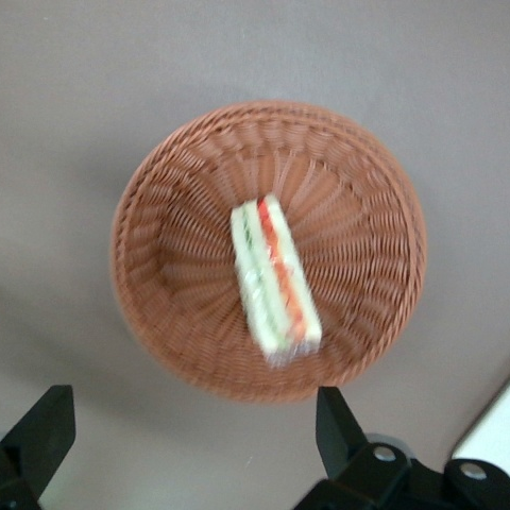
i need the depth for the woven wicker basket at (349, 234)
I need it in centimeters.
41 centimeters
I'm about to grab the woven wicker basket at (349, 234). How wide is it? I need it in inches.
11 inches
